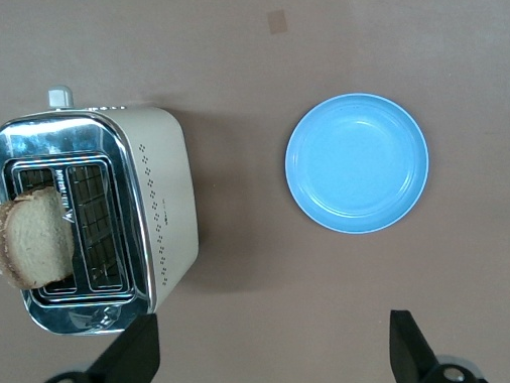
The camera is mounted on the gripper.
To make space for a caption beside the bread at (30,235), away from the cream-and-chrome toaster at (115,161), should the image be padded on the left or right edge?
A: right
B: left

B

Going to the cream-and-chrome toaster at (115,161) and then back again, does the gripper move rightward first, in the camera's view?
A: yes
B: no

B

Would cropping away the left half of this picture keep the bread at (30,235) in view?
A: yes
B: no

B

